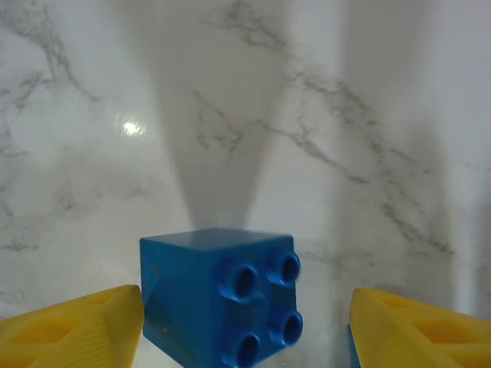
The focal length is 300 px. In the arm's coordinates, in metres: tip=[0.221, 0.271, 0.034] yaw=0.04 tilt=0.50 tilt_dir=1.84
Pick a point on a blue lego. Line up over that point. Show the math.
Blue lego: pixel (218, 295)
Where the gripper would land: (247, 302)
Gap right in the image: about -0.004 m
Gap up in the image: about 0.009 m
Image right, in the arm's axes = (cos(yaw), sin(yaw)) = (cos(0.04), sin(0.04)) = (0.999, 0.040)
Image up, in the arm's axes = (-sin(yaw), cos(yaw)) = (-0.040, 0.999)
Move = gap right * image right + gap up * image up = -0.004 * (0.999, 0.040) + 0.009 * (-0.040, 0.999) = (-0.004, 0.009) m
Target = tip + move = (0.221, 0.271) + (-0.004, 0.009) = (0.217, 0.280) m
Length of the move = sqrt((-0.004)^2 + 0.009^2) = 0.010 m
Lined up before the move (within 0.02 m)? 0.010 < 0.02, so yes
